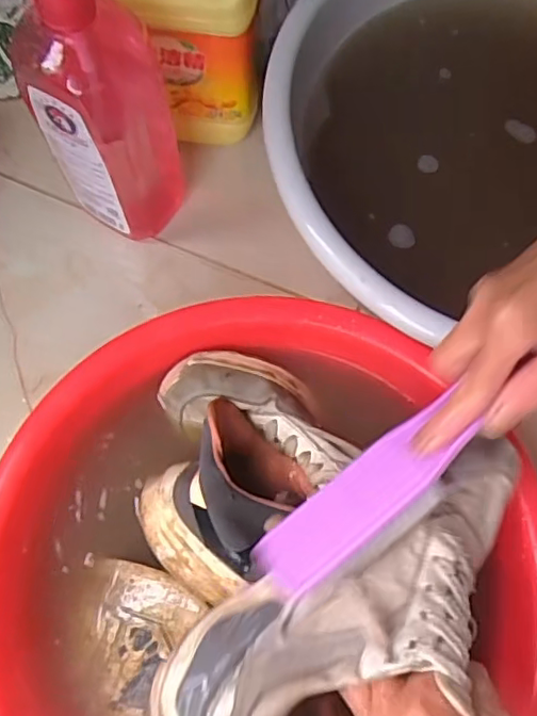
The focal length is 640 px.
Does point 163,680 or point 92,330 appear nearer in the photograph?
point 163,680

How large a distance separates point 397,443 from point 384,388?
13.7 centimetres

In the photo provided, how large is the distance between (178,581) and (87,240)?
0.334 m

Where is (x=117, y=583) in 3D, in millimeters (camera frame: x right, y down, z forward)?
(-101, 151, 427)

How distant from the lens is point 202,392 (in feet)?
1.497

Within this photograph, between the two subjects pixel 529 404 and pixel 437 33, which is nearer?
pixel 529 404

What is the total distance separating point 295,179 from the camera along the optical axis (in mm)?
456

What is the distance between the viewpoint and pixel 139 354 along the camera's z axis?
0.452m

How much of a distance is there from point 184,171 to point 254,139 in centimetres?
7.1

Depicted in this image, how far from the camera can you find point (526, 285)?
0.312 meters

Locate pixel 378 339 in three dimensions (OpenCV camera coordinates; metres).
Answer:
(0.077, -0.013, 0.450)

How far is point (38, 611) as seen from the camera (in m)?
0.412

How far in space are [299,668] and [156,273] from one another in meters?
0.388

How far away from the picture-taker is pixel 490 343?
31.9 centimetres

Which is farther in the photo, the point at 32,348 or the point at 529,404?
the point at 32,348

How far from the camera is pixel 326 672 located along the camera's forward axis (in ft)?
0.981

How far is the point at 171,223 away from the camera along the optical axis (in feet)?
1.964

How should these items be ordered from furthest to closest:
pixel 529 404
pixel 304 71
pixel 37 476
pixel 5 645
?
pixel 304 71 → pixel 37 476 → pixel 5 645 → pixel 529 404

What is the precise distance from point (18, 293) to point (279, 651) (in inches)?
16.28

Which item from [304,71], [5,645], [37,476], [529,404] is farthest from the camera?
[304,71]

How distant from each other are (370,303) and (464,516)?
6.10 inches

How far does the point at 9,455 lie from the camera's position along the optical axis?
42.6 centimetres

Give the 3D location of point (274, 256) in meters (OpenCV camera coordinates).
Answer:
(0.005, -0.094, 0.600)
